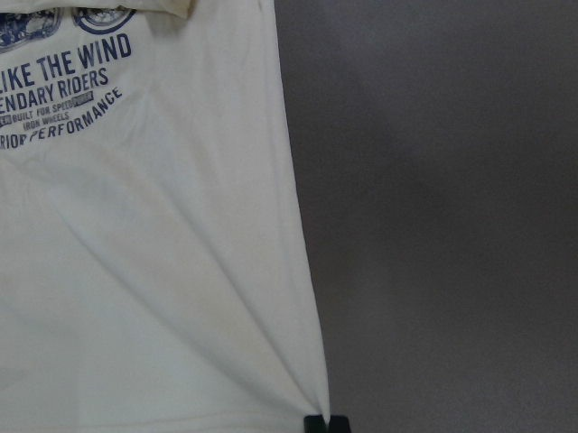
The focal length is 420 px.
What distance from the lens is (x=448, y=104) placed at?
285 millimetres

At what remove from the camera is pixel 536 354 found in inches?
11.04

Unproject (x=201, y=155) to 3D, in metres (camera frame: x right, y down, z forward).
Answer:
(-0.062, -0.042, 0.295)

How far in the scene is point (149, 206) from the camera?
0.298 m

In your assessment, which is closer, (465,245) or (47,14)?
(465,245)

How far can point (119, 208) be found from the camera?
11.90 inches

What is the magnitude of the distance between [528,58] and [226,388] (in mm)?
290

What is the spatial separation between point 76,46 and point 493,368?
37.5 cm

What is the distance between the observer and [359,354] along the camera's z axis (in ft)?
0.961

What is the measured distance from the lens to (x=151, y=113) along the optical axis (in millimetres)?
301

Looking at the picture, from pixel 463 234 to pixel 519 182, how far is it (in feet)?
0.165

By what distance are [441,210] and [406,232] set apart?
27 millimetres

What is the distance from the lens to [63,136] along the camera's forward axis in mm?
310

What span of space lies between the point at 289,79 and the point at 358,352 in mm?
198

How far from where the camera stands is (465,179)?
28.5cm

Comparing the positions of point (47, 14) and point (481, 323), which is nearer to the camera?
point (481, 323)

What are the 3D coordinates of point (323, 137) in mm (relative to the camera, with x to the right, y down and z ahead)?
(24, -55, 294)

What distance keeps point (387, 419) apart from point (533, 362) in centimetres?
10.6

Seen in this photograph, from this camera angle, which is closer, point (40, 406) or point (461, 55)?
point (461, 55)

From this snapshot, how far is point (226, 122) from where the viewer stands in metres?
0.296

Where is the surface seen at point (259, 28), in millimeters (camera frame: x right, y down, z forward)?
(-21, -132, 295)
